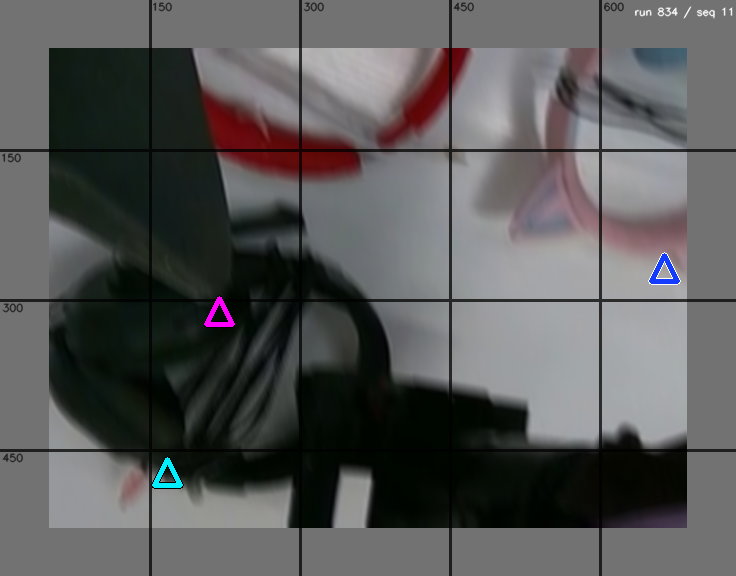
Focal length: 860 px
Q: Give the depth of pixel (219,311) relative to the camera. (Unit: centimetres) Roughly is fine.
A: 45
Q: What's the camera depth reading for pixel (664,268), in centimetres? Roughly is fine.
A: 57
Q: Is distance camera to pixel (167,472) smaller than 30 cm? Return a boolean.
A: False
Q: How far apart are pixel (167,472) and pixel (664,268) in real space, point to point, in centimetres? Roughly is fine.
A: 35
